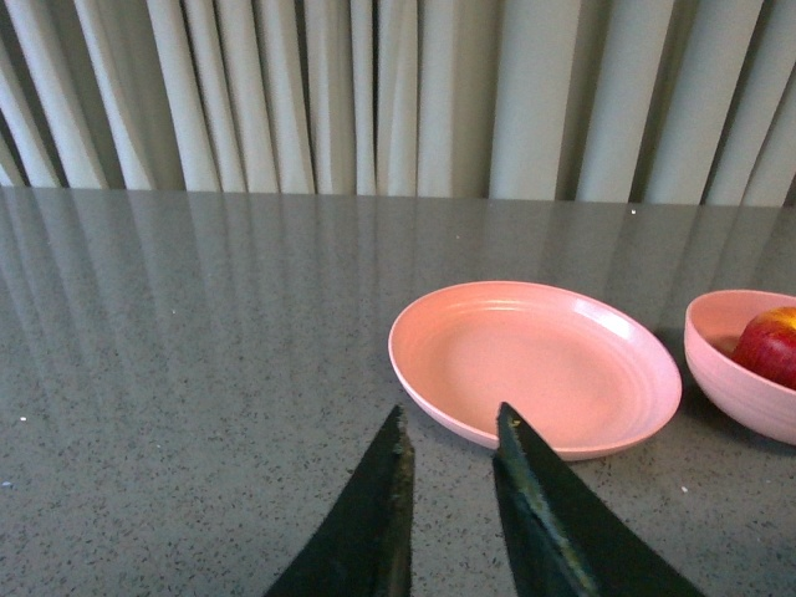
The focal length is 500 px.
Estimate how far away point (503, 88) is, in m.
0.66
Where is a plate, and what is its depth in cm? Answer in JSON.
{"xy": [536, 363], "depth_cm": 36.5}
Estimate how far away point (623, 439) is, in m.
0.29
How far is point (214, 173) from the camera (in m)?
0.72
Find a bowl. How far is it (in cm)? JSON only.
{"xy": [735, 379], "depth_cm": 28.1}
